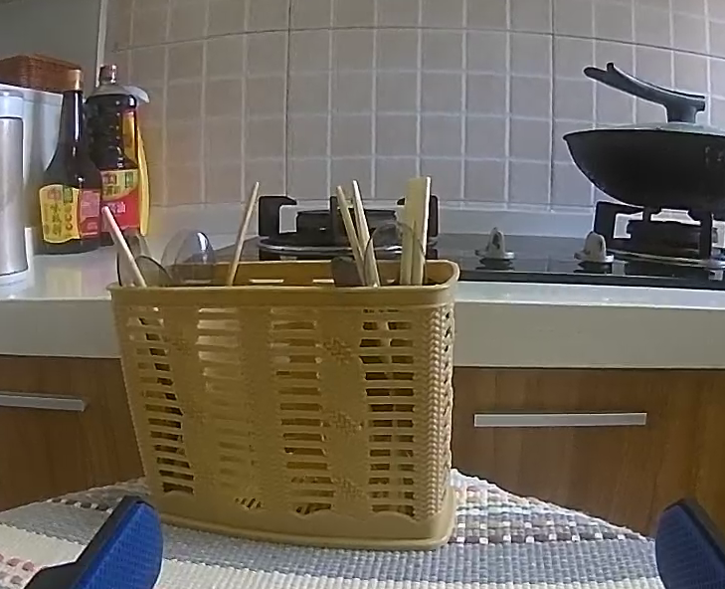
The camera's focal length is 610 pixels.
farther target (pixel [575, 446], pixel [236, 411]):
Pixel [575, 446]
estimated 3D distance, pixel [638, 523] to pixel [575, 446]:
0.112 m
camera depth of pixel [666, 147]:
0.601 m
